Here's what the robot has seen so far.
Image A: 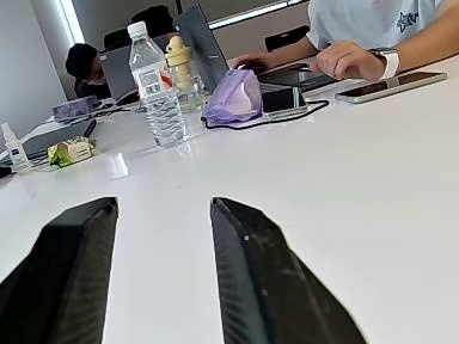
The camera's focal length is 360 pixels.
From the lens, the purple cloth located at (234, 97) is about 72.5 cm away.
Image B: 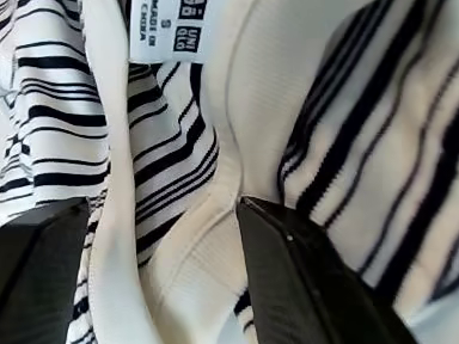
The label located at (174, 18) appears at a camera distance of 10.9 cm.
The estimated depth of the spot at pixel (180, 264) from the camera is 10.1 cm.
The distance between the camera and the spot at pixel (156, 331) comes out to 9.9 cm.
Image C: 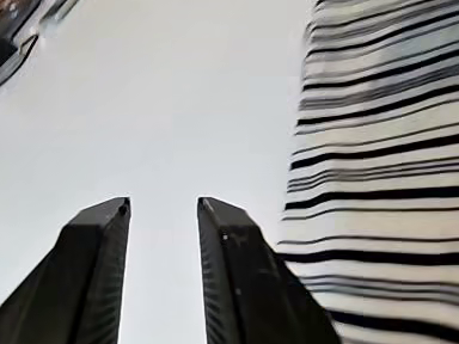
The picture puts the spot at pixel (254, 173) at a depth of 20.3 cm.
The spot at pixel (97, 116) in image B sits 13.7 cm from the camera.
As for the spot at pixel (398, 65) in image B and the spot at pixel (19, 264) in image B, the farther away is the spot at pixel (398, 65) in image B.
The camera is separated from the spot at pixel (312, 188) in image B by 9.8 cm.
